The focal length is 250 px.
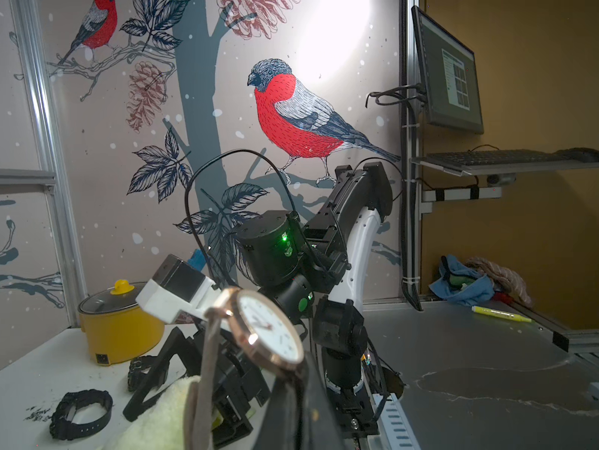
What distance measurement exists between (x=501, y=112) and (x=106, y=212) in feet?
3.961

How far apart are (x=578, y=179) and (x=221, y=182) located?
1.084 metres

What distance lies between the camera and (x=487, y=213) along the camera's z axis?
2.532 ft

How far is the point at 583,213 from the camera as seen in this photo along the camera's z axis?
80.4 cm

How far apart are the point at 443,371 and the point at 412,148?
0.502 m

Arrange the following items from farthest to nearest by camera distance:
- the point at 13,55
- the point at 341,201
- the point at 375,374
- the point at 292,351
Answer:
the point at 13,55
the point at 375,374
the point at 341,201
the point at 292,351

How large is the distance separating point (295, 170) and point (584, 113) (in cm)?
87.9

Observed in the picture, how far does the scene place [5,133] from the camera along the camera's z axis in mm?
624

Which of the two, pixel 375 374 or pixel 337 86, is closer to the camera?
pixel 375 374

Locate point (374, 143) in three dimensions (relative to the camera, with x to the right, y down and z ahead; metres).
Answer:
(0.210, -0.217, 0.711)

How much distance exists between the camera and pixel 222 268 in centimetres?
75.6

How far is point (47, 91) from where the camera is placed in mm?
688

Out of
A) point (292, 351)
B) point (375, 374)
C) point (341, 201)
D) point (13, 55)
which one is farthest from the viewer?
point (13, 55)

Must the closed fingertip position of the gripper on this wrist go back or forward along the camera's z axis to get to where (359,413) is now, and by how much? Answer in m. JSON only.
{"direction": "forward", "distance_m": 0.306}

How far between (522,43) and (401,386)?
3.029 feet

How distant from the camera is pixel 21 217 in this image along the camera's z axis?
0.653 m

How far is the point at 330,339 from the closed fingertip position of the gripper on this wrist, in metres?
0.346

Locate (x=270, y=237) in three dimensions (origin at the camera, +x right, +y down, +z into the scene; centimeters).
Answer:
(-3.1, 1.2, 26.4)

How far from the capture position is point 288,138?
68.6 cm

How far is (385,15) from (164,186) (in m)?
0.742

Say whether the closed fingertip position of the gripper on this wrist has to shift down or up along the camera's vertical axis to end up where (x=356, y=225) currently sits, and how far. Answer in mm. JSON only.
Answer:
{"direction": "up", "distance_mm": 49}

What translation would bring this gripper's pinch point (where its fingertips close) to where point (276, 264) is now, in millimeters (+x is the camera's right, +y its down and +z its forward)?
(-24, -9, 176)

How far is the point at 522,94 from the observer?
0.747 meters

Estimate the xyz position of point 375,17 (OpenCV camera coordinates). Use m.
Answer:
(0.201, -0.515, 0.663)

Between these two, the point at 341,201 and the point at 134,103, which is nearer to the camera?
the point at 341,201

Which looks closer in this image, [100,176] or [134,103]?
[134,103]

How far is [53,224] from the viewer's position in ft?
2.386
